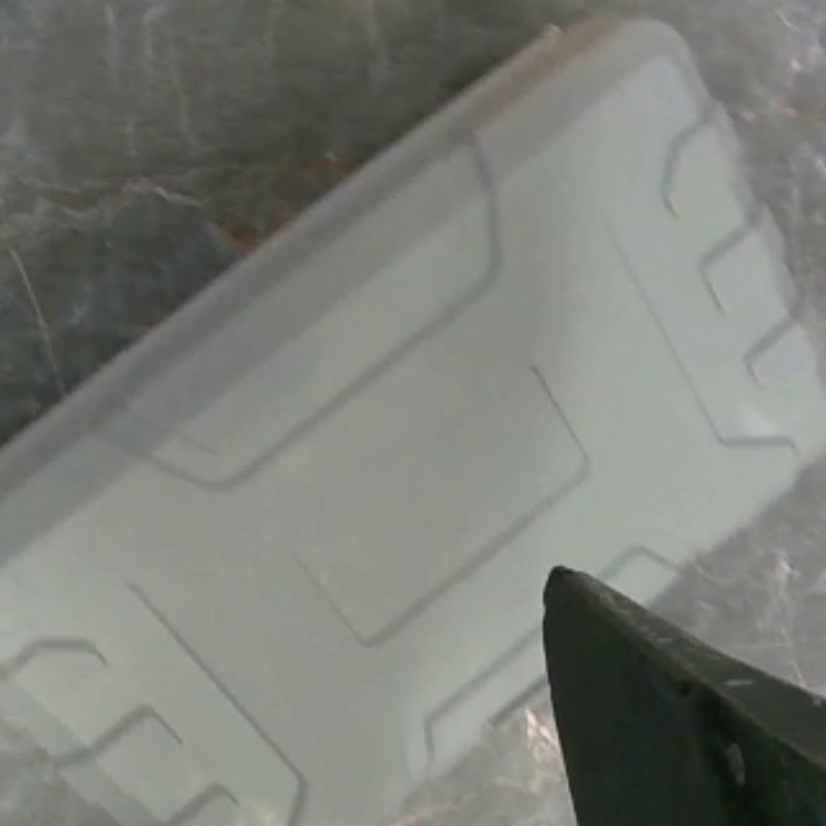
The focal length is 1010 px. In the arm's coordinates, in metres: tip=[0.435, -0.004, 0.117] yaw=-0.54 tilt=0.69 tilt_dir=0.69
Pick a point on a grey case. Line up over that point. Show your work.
Grey case: pixel (521, 353)
Going straight down, the gripper lands at: (194, 515)
Gap right in the image ~ 0.070 m
Gap up in the image ~ 0.029 m
Image right, in the arm's axes = (cos(yaw), sin(yaw)) = (cos(-0.54), sin(-0.54)) = (0.858, -0.514)
Image up, in the arm's axes = (-sin(yaw), cos(yaw)) = (0.514, 0.858)
Move = gap right * image right + gap up * image up = 0.070 * (0.858, -0.514) + 0.029 * (0.514, 0.858) = (0.075, -0.011) m
New position = tip + move = (0.435, -0.004) + (0.075, -0.011) = (0.510, -0.015) m
Distance to move = sqrt(0.075**2 + (-0.011)**2) = 0.076 m
Lined up already (within 0.02 m)? 0.076 >= 0.02, so no
